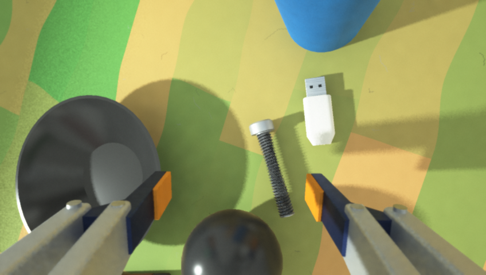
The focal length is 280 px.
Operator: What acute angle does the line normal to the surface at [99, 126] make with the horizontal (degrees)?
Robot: 49
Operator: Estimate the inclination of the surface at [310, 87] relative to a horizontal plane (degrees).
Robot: 0
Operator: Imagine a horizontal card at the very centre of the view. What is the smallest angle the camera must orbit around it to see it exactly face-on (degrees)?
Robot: 14
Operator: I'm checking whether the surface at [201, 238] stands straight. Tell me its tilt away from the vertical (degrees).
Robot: 41
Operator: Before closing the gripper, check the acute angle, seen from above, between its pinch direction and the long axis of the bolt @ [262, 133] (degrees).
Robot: 73
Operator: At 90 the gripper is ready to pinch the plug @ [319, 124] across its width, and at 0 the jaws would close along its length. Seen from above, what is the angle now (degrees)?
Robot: 84
